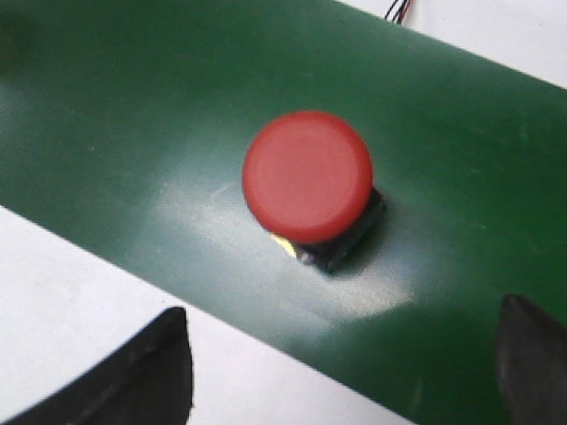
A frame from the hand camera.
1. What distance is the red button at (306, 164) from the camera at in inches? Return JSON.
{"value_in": 5.7}
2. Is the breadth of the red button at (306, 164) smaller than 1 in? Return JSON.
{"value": false}
